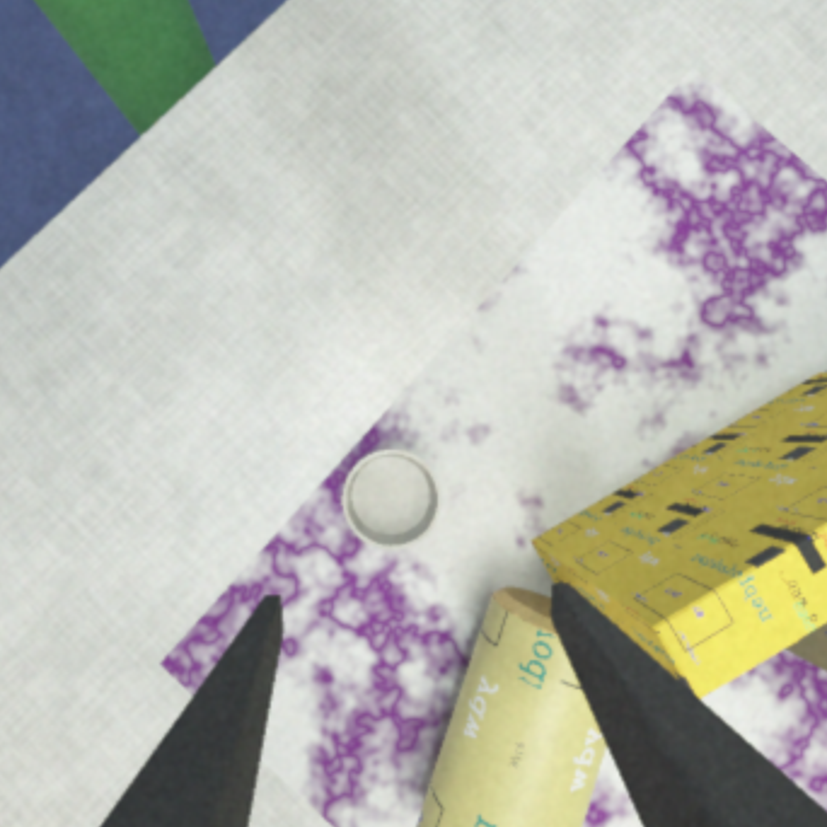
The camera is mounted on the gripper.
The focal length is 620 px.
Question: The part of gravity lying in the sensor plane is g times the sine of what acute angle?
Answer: 4 degrees.

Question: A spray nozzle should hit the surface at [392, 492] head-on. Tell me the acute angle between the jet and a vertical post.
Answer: 0 degrees.

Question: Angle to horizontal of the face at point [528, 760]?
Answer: 14 degrees.

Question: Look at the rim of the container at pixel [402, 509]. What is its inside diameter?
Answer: 0.044 metres.

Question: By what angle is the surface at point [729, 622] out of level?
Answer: 0 degrees.

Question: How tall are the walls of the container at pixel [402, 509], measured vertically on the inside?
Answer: 0.018 metres.

